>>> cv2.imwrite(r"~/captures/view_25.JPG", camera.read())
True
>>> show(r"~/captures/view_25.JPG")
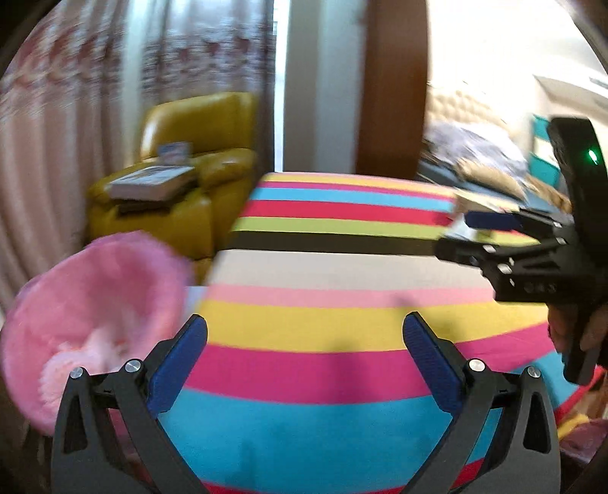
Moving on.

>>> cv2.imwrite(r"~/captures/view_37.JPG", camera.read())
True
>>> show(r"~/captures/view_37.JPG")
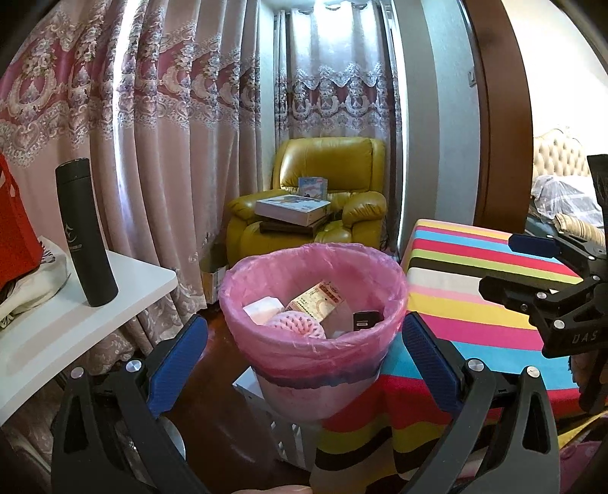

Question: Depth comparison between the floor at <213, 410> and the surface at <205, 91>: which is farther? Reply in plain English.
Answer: The surface at <205, 91> is farther.

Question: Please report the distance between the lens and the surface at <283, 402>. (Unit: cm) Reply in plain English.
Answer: I'd say 26.6 centimetres.

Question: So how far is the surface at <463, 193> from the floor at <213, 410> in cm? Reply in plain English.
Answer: Roughly 152.7 centimetres in a straight line.

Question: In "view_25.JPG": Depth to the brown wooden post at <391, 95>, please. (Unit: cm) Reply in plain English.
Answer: About 64.7 centimetres.

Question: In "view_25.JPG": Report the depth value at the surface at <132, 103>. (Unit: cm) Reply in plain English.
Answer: About 106.4 centimetres.

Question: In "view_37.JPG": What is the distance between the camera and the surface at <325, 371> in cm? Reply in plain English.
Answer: The surface at <325, 371> sits about 21.2 centimetres away.

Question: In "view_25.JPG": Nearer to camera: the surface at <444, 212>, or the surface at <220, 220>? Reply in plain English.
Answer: I'd say the surface at <444, 212>.

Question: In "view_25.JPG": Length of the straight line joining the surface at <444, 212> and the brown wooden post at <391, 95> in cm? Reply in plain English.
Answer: approx 52.2 centimetres

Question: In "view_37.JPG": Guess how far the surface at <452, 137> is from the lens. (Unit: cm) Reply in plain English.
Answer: Close to 107.9 centimetres.

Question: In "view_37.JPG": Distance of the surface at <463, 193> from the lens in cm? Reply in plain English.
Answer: Maybe 96.0 centimetres.

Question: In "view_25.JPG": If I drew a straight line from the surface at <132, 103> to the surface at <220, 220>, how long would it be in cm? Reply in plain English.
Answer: It's about 127.5 centimetres.

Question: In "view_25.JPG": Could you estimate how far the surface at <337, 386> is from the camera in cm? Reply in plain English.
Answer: 14.4 centimetres.

